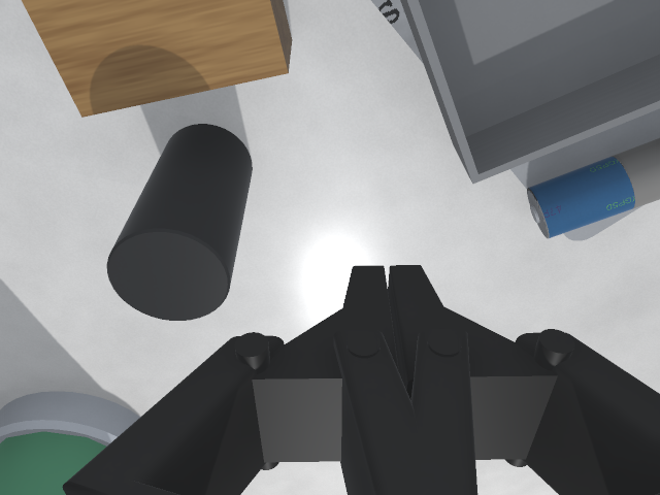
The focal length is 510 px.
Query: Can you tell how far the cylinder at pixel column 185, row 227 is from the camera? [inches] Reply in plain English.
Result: The range from the camera to the cylinder at pixel column 185, row 227 is 5.2in.
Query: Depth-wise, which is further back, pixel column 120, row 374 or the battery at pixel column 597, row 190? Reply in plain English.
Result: Between pixel column 120, row 374 and the battery at pixel column 597, row 190, the more distant from the lens is pixel column 120, row 374.
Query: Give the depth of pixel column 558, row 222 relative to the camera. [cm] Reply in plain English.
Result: From the viewpoint of this photo, pixel column 558, row 222 is 18.7cm away.
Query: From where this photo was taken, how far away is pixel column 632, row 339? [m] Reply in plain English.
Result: Measured from the camera, pixel column 632, row 339 is 0.257m away.
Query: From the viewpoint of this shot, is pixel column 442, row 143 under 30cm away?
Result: Yes.
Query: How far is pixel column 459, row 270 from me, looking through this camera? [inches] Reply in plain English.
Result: The z-distance from the camera to pixel column 459, row 270 is 8.9in.
